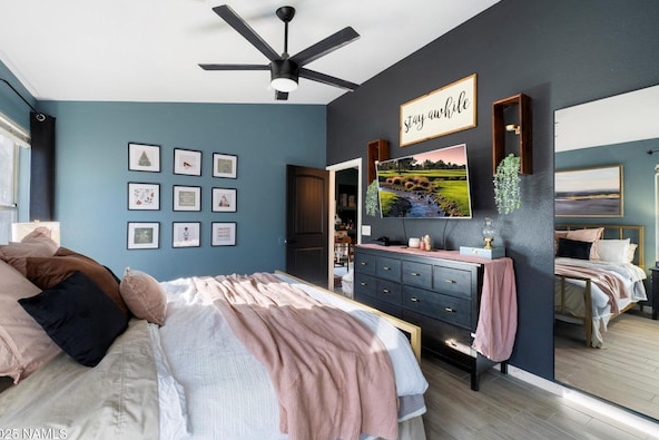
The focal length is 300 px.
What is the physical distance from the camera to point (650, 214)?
1.80 metres

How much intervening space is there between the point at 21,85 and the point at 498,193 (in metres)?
4.58

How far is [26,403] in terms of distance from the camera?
0.98 metres

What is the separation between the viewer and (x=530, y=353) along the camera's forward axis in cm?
230

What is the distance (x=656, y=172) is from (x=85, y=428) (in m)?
2.93

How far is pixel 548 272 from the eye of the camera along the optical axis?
2220 mm

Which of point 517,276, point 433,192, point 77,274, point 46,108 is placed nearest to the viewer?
point 77,274

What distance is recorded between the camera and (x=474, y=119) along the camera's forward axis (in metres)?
2.74

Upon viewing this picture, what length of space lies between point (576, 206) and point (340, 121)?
3.29 m

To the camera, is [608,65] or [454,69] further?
[454,69]

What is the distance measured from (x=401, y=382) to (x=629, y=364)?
5.46 feet

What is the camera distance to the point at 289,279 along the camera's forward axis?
278cm

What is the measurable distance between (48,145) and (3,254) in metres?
2.56

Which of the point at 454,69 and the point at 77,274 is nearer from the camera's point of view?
the point at 77,274

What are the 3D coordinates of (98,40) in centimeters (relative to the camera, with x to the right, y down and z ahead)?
(-190, -147, 253)

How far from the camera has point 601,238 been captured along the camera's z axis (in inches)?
80.4

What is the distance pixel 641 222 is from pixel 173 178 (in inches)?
178

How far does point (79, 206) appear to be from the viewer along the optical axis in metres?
3.57

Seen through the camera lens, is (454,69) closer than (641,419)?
No

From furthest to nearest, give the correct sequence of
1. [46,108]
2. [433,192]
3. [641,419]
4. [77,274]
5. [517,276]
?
1. [46,108]
2. [433,192]
3. [517,276]
4. [641,419]
5. [77,274]

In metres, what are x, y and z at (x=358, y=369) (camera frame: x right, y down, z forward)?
(0.13, 0.65, 1.32)

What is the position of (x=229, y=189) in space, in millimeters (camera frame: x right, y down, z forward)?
(-1402, -424, 4321)

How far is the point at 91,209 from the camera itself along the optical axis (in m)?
3.62
